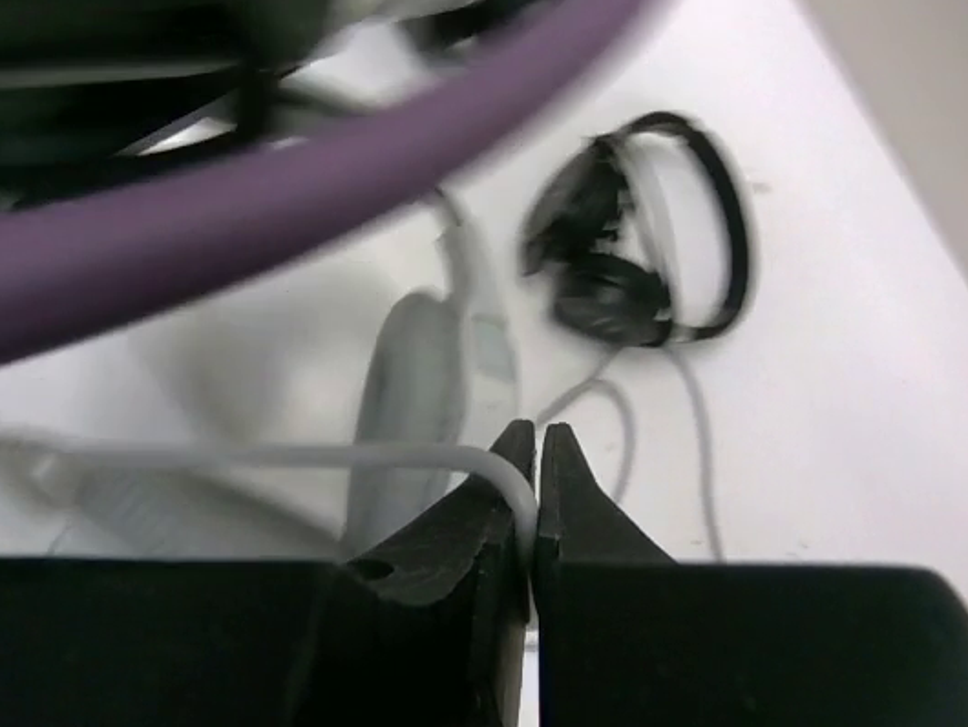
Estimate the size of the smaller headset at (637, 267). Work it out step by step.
Real span: about 13.7 cm
Edge pixels: (620, 129), (648, 346)
Span in pixels = sqrt((648 - 620)^2 + (346 - 129)^2) = 219 px
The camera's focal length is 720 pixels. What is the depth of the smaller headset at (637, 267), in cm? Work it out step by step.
Distance = focal length * real span / span in pixels = 720 * 13.7 / 219 = 45.0 cm
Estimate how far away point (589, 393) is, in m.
0.466
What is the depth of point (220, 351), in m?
0.387
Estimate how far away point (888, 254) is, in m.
0.589
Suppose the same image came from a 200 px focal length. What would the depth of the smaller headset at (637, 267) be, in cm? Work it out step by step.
Distance = focal length * real span / span in pixels = 200 * 13.7 / 219 = 12.5 cm
